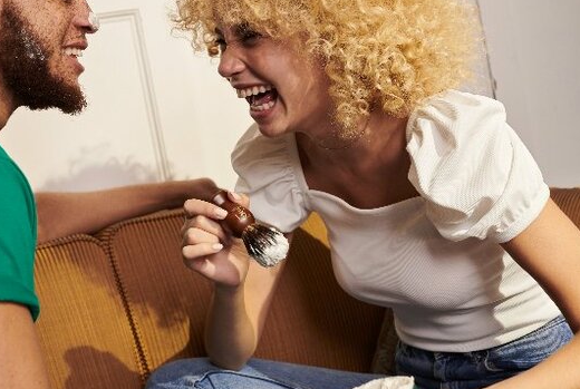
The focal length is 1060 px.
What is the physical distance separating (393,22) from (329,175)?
319 millimetres

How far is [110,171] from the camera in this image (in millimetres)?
2390

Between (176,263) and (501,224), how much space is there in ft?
2.50

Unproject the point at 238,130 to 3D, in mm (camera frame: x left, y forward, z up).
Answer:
(125, 2552, 153)

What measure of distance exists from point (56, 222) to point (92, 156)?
0.30 meters

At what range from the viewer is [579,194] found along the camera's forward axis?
2.13 metres

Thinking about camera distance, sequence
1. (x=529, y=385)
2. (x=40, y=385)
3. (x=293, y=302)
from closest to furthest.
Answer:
(x=40, y=385) < (x=529, y=385) < (x=293, y=302)

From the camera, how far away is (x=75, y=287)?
2004mm

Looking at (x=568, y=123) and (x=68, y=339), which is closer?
(x=68, y=339)

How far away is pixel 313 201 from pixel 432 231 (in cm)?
26

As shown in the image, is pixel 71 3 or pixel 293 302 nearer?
pixel 71 3

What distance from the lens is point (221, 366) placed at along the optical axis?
1937mm

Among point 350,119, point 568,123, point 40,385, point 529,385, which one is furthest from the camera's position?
point 568,123

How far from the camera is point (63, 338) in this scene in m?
1.96

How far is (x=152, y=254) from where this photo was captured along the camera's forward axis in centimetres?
210

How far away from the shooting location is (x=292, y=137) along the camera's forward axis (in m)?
2.02

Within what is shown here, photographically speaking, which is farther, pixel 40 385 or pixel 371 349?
pixel 371 349

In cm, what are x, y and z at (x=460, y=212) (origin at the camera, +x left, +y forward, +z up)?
(-25, 160, -3)

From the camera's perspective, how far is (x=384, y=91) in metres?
1.76

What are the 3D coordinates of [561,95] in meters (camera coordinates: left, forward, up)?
(-0.78, 3.07, 0.29)

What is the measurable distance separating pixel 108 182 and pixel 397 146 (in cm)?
82

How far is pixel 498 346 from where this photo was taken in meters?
1.78

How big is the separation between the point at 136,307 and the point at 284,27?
0.64 meters
